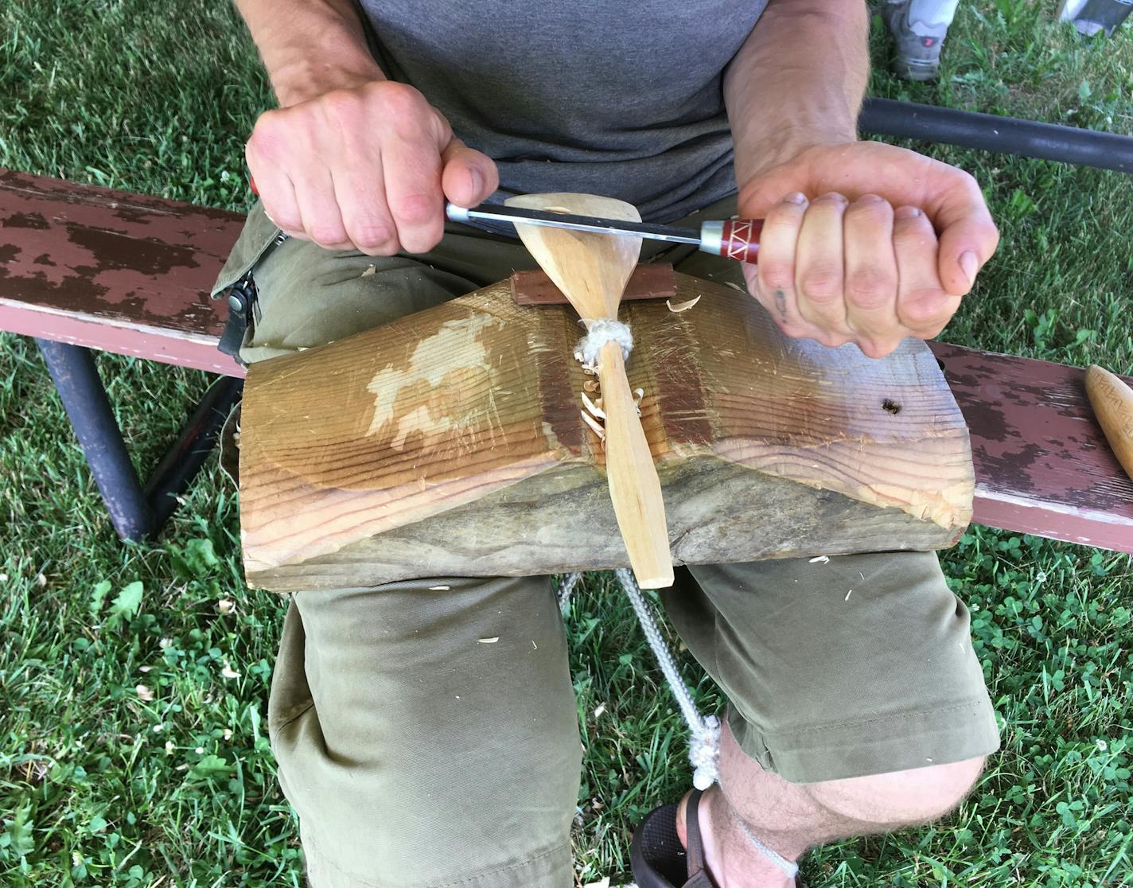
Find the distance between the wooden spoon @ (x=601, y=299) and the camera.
25.1 inches
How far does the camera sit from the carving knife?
24.4 inches
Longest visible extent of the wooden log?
14.1 inches
